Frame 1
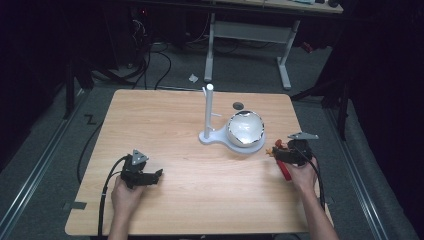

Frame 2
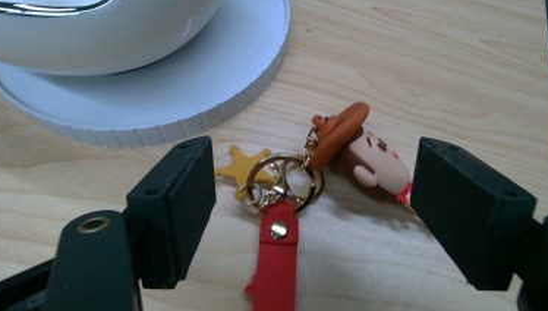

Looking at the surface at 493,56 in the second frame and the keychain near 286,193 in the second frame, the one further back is the surface at 493,56 in the second frame.
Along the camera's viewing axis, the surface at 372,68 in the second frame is 18.8 centimetres out.
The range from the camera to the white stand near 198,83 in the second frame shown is 16.2 centimetres.
